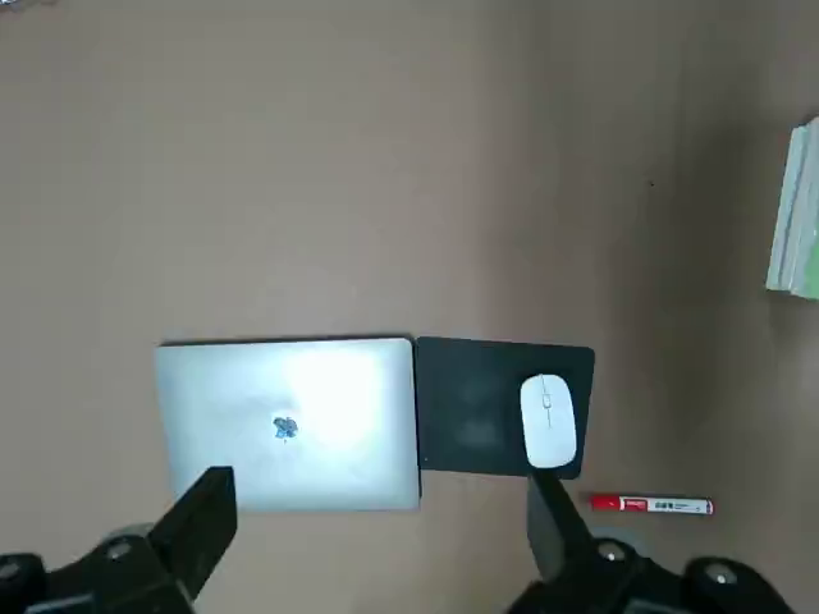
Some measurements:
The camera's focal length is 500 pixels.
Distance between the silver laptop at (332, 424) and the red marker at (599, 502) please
around 13.1 inches

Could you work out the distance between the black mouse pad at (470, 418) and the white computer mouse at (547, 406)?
around 3.6 inches

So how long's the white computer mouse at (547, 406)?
around 4.2 inches

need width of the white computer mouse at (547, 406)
around 2.2 inches

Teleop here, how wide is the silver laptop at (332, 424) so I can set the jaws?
around 8.3 inches

